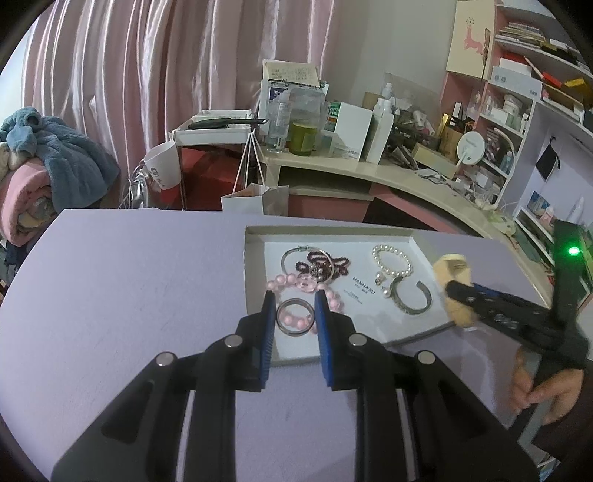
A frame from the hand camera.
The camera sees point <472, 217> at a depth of 61.6 cm.
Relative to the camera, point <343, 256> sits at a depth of 33.6 cm.
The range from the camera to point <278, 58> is 71.4 cm.
